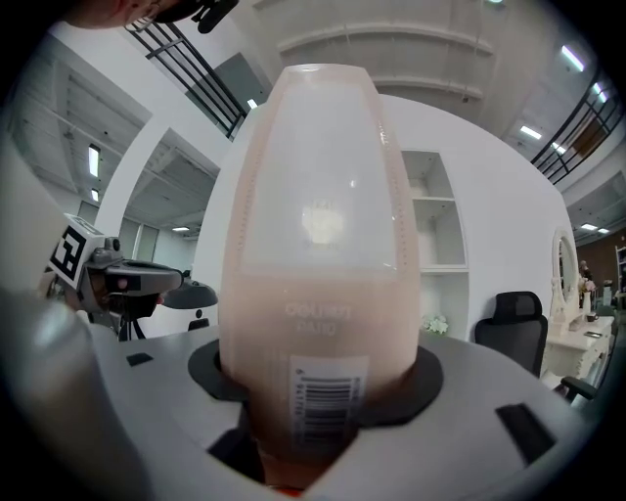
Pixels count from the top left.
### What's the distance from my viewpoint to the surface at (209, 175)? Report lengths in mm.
Somewhere near 1557 mm.

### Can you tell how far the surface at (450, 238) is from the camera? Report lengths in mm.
534 mm or so.

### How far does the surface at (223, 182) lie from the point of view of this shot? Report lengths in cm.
I'd estimate 131.0 cm.

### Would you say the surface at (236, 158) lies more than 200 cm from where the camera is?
Nope

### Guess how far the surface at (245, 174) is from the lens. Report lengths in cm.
It's 7.9 cm away.

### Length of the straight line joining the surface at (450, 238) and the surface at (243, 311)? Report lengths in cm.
About 80.9 cm, straight-line.

